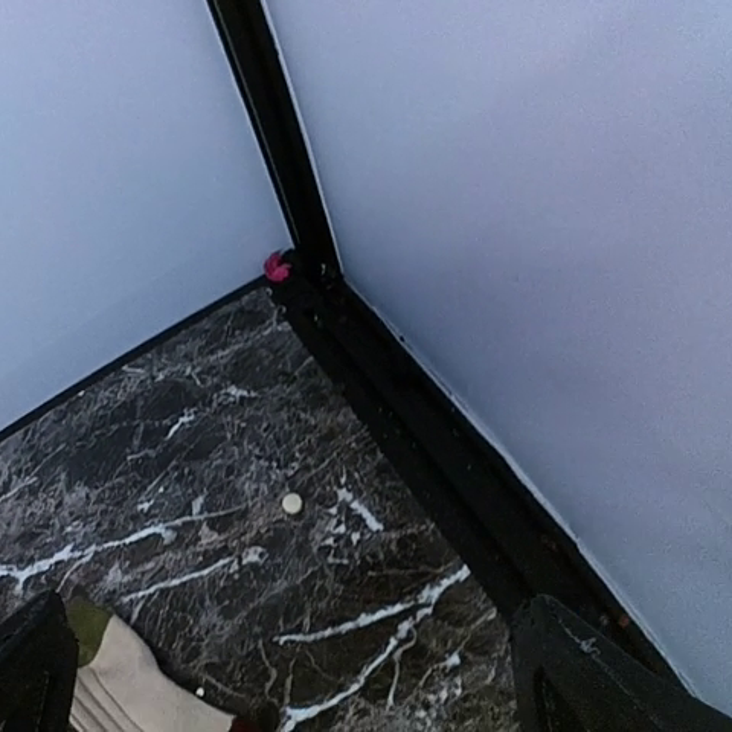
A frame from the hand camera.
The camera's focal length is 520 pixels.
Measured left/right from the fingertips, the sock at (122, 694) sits 11 centimetres left.
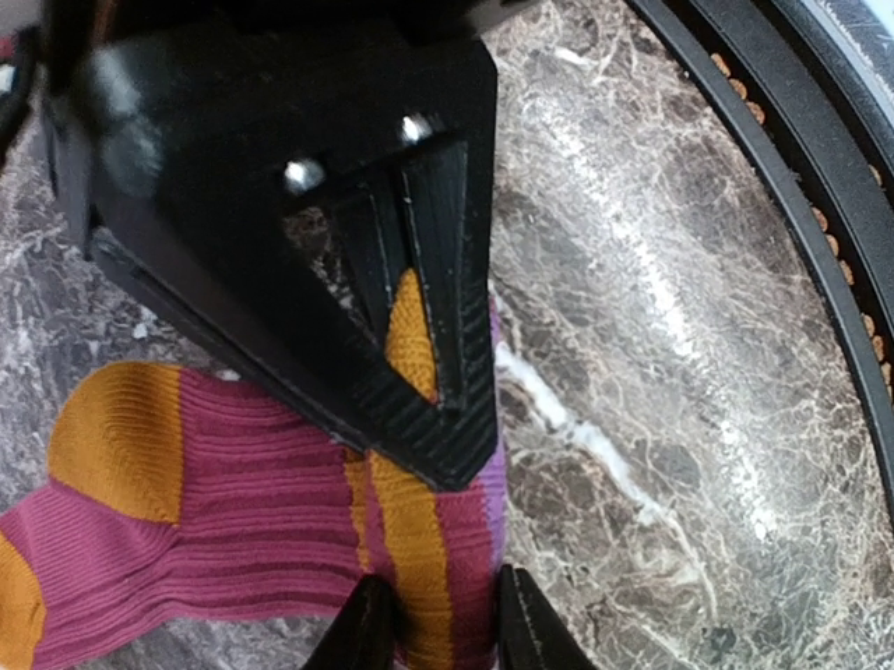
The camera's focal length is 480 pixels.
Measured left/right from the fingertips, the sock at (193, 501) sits 7 centimetres left.
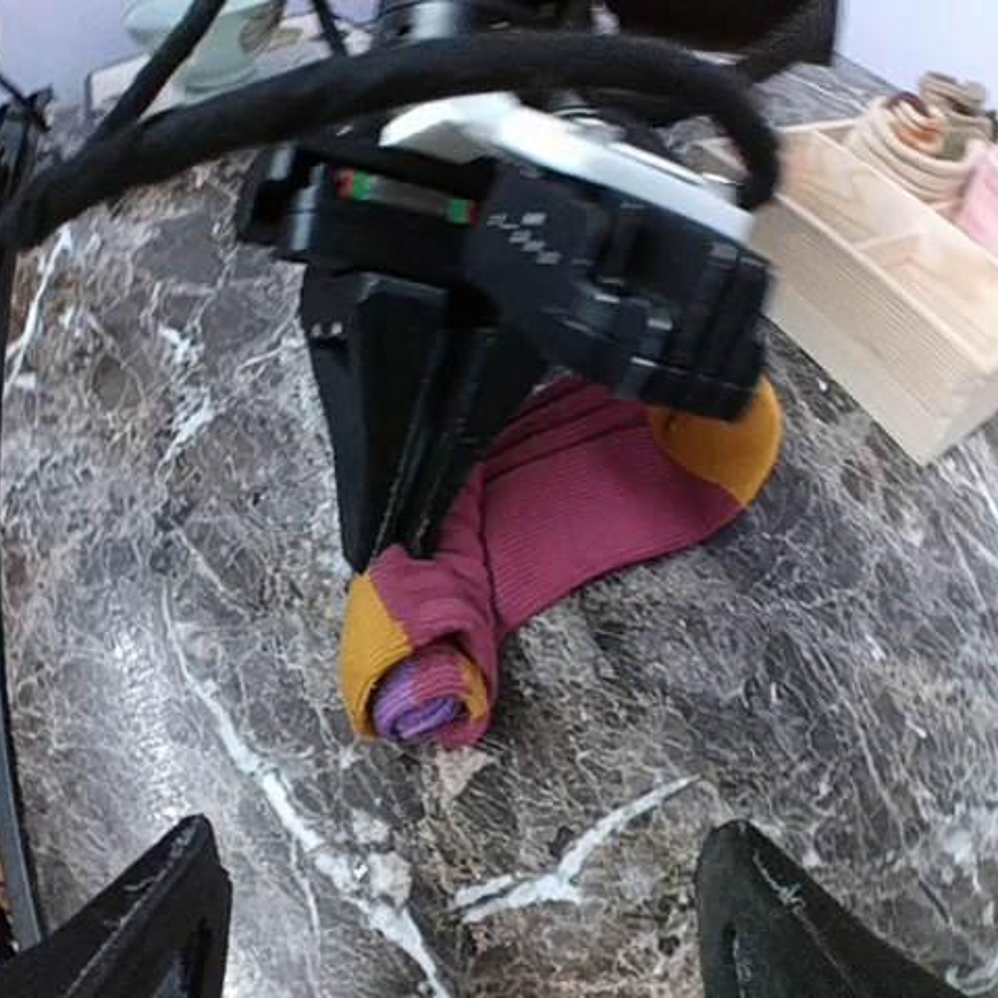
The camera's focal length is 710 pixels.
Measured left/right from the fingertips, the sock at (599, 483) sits 4 centimetres right.
